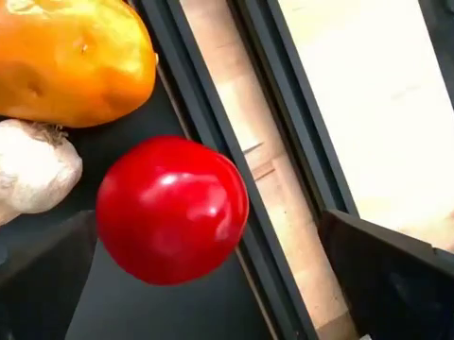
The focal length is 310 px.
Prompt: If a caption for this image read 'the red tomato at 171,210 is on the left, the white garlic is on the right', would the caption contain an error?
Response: Yes.

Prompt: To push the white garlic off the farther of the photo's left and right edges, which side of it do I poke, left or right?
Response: Left.

